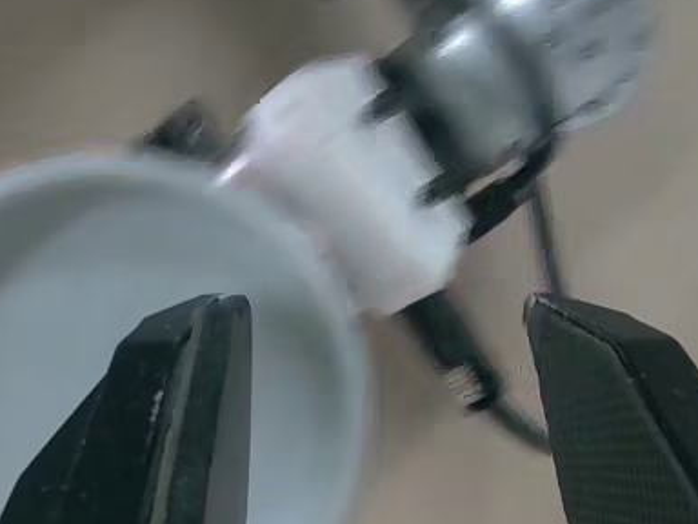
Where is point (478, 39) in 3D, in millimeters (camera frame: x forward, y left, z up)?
(186, -34, 58)

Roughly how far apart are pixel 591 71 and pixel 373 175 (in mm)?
80

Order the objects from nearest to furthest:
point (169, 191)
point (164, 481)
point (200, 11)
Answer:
point (164, 481) < point (169, 191) < point (200, 11)

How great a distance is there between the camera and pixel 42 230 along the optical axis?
0.309ft

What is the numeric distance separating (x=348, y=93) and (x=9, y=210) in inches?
3.60

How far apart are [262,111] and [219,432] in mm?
98

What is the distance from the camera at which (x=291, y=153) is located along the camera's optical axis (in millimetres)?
153

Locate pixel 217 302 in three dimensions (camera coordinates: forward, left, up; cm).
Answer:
(8.3, 1.6, -0.5)

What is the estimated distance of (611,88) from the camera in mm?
206

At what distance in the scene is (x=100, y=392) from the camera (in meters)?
0.066

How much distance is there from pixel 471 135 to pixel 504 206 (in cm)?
3.1

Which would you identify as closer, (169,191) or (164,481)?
(164,481)

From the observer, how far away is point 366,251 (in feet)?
0.536

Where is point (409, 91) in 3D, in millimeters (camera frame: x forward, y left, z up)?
(182, -15, 43)

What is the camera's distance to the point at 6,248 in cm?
9.3

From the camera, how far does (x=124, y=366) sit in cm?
6.9

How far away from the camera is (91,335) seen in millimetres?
98

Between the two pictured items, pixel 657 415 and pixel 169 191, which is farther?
pixel 169 191

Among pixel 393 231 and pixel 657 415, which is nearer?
pixel 657 415

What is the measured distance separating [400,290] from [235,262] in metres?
0.073

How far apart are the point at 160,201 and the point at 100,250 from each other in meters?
0.011

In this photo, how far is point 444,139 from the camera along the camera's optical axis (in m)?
0.186

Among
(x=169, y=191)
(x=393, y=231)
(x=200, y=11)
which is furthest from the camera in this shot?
(x=200, y=11)
